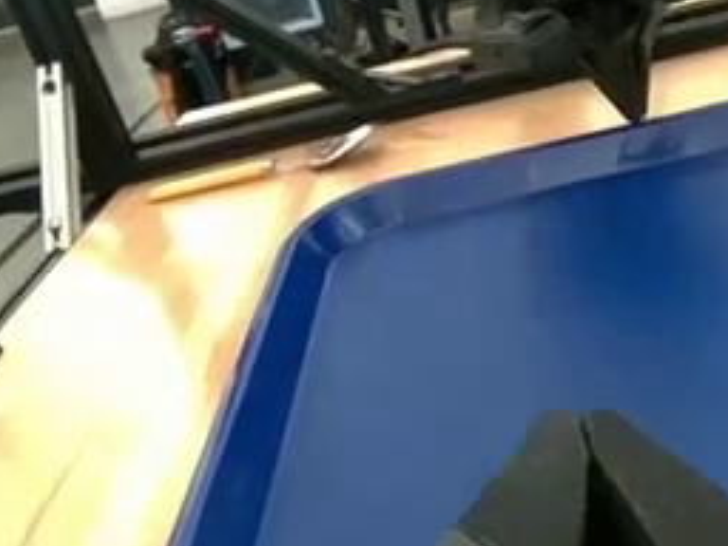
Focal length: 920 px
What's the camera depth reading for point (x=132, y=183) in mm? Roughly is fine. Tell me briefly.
Depth: 811 mm.
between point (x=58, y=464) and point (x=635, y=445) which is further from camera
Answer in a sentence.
It would be point (x=58, y=464).
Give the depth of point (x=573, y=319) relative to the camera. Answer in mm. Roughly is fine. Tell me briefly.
Looks like 407 mm.
